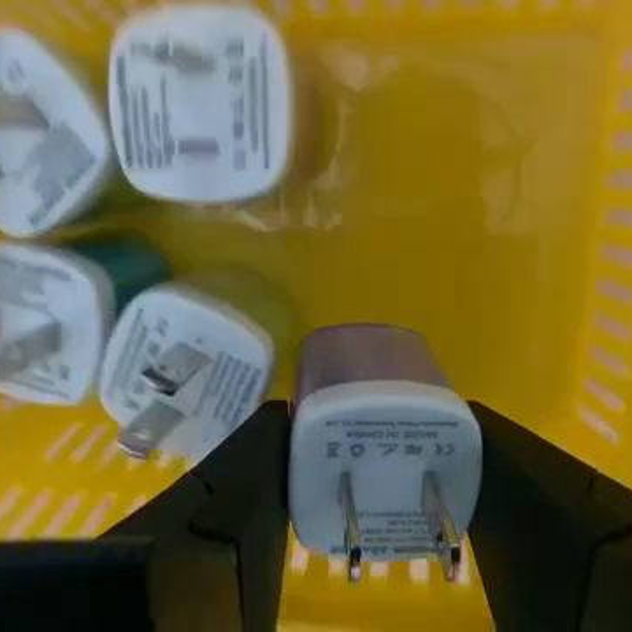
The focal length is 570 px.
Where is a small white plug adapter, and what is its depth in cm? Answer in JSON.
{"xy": [202, 90], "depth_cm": 8.1}
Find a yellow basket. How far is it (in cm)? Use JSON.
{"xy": [588, 323], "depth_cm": 12.3}
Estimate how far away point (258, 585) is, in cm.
7.2
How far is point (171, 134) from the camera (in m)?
0.084
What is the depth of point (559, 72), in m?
0.109
